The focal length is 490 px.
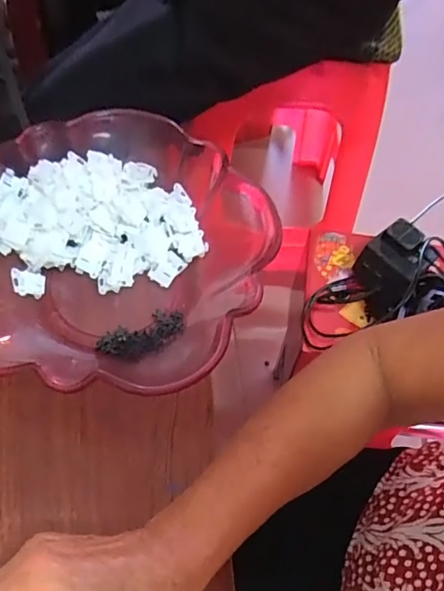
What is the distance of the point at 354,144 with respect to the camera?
897 mm

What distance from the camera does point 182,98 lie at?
2.350 ft

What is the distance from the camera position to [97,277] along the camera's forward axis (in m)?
0.423

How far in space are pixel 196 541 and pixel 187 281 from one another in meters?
0.247

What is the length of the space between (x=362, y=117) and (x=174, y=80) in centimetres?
32.1

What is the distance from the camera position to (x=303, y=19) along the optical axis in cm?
67.2

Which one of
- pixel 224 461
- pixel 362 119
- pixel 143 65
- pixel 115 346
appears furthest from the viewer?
pixel 362 119

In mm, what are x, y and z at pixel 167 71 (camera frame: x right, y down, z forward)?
(-69, -247, 677)

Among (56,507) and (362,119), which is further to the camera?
(362,119)

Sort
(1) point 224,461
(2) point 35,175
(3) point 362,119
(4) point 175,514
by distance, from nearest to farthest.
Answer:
1. (4) point 175,514
2. (1) point 224,461
3. (2) point 35,175
4. (3) point 362,119

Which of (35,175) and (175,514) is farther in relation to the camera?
(35,175)

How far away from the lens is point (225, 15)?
2.154 ft

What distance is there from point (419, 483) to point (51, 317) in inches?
13.11

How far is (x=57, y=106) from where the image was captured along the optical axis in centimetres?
73.4

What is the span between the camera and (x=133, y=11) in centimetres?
69.3

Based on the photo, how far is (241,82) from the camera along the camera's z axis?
69.4cm

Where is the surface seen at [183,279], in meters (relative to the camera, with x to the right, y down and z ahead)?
(-0.034, -0.006, 0.430)

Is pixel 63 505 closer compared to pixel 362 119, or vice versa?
pixel 63 505

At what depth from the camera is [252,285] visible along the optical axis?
0.375 meters

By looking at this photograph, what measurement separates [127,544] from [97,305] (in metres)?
0.233

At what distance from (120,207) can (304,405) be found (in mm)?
241

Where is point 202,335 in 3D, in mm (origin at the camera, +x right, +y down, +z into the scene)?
(-16, 36, 382)

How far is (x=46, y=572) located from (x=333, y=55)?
2.340 feet
